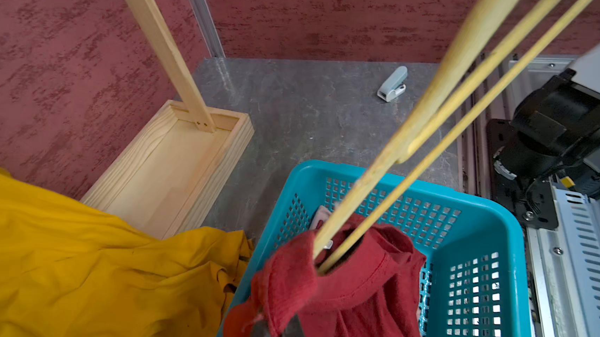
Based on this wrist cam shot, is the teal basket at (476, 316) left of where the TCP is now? No.
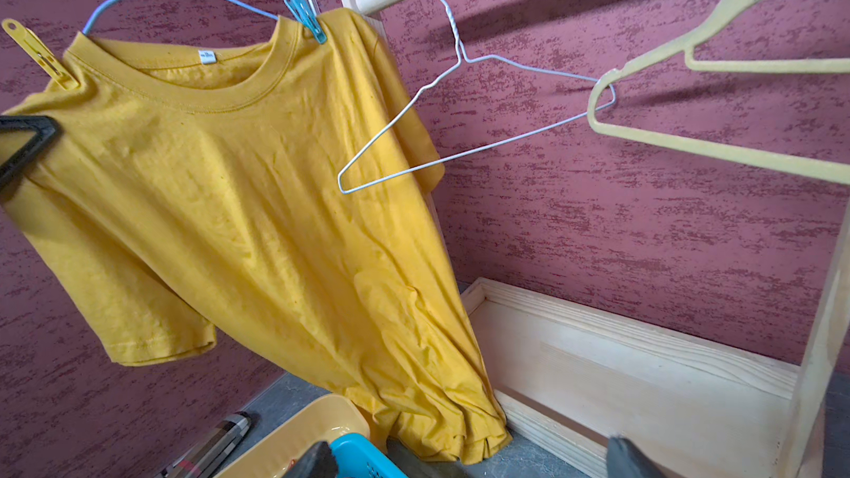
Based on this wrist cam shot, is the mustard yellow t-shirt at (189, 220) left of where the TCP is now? Yes.
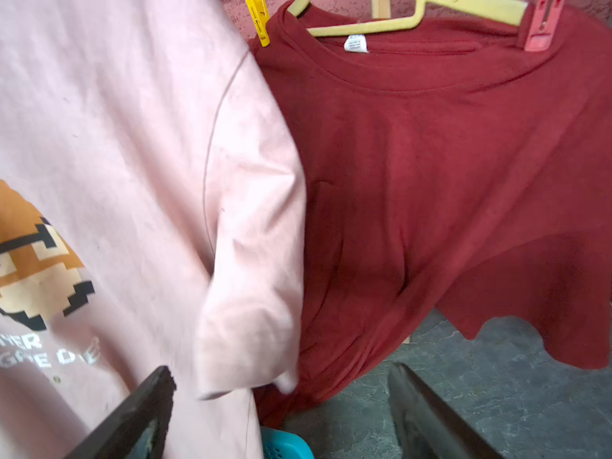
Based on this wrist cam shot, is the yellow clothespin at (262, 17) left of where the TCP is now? Yes.
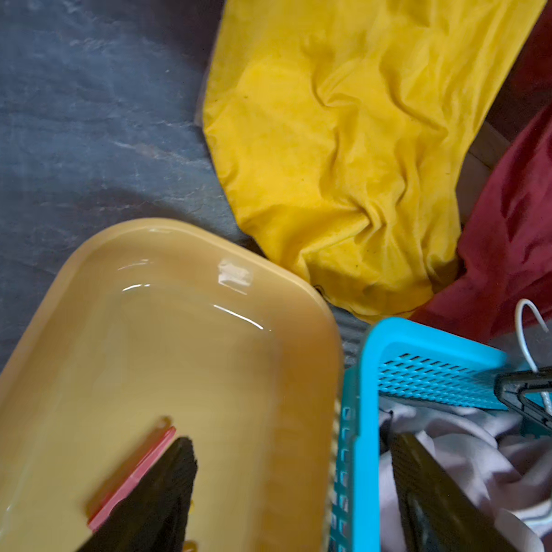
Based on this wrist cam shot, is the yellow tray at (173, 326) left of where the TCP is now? Yes.
